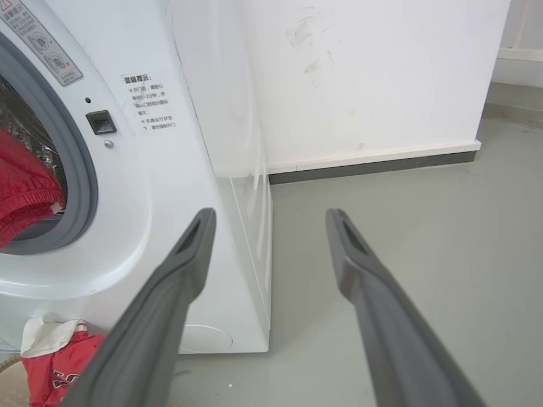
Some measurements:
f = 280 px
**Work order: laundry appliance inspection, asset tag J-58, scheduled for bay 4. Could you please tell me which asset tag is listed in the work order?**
Asset tag J-58

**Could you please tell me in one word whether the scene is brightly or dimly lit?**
Brightly

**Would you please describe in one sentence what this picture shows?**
Two grey gripper fingers reach over a grey floor beside a white front-loading washing machine with red fabric in its open drum and a red and white garment below it.

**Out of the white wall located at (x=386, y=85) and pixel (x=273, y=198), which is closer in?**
the white wall located at (x=386, y=85)

